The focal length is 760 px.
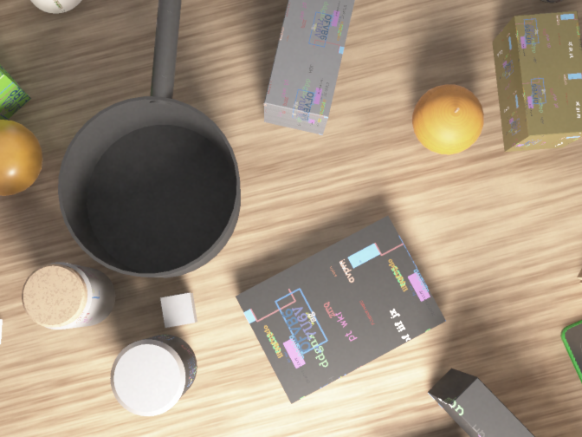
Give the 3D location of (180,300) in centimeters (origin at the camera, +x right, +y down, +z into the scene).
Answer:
(-11.0, 8.2, 75.9)

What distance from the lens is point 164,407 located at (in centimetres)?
65.8

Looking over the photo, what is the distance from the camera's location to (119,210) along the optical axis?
2.602ft

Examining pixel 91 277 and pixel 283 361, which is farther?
pixel 283 361

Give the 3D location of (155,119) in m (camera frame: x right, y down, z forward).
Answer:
(-0.140, -0.102, 0.783)

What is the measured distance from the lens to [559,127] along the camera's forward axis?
74.3cm

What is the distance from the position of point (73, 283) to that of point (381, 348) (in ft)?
1.011

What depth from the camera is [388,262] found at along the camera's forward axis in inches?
30.53

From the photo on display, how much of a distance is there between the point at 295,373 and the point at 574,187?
0.350m

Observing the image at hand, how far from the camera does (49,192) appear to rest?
79.7cm

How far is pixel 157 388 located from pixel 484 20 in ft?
1.686

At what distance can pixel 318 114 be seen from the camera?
736mm

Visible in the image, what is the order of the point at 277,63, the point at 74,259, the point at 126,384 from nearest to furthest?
the point at 126,384 → the point at 277,63 → the point at 74,259

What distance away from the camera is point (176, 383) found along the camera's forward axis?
2.165ft

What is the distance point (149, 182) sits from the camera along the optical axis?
2.616 ft

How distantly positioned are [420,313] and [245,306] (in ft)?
0.574

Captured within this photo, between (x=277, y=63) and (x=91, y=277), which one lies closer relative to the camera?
(x=91, y=277)
